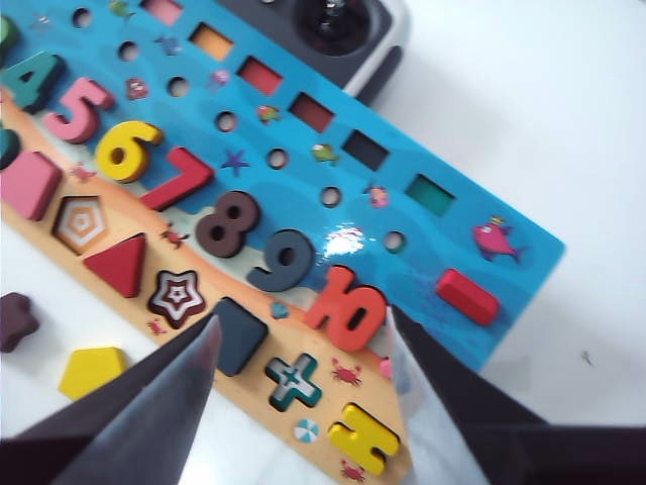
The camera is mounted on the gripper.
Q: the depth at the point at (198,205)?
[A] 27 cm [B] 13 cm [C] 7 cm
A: A
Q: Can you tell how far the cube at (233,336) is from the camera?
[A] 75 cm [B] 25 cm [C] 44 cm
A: B
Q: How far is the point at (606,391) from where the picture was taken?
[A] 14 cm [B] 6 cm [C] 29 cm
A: C
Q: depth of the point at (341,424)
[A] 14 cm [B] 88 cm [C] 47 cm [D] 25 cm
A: D
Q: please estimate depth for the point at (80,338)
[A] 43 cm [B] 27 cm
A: B
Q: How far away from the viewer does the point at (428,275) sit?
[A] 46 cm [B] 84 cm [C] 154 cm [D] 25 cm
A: D
